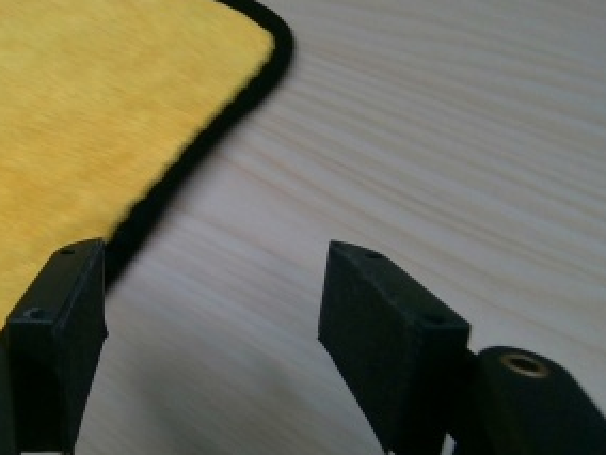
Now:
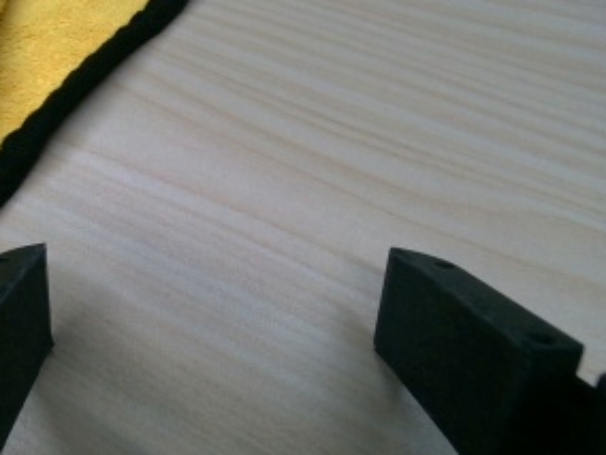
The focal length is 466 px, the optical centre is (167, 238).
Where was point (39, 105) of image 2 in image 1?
[156, 175]
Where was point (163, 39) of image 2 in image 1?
[261, 114]
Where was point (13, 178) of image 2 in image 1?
[135, 241]
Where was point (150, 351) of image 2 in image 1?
[264, 411]
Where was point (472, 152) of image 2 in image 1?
[553, 240]
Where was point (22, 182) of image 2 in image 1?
[143, 246]
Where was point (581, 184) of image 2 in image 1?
out of view
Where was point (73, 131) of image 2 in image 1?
[185, 199]
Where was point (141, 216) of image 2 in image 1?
[251, 285]
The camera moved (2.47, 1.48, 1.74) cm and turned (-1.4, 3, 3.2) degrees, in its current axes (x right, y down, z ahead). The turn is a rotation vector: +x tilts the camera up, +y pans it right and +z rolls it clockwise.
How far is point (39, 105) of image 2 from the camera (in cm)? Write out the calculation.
In image 1: (156, 175)
Lens distortion: small
Without the rotation = (156, 175) rotated by (1.4, -3, -3.2) degrees = (128, 165)
Disparity in x = 128 - 39 = 89 px
Pixels from centre = 128 - 167 = -39 px
Depth = (focal length × move right - pixels from centre × move ahead) / disparity = (466 × 2.47 - (-39) × 1.74) / 89 = (1151.02 - (-67.86)) / 89 = 1218.88 / 89 = 13.7 cm
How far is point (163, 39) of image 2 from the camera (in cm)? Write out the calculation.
In image 1: (261, 114)
Lens distortion: small
Without the rotation = (261, 114) rotated by (1.4, -3, -3.2) degrees = (229, 98)
Disparity in x = 229 - 163 = 66 px
Pixels from centre = 229 - 167 = 62 px
Depth = (focal length × move right - pixels from centre × move ahead) / disparity = (466 × 2.47 - 62 × 1.74) / 66 = (1151.02 - 107.88) / 66 = 1043.14 / 66 = 15.8 cm
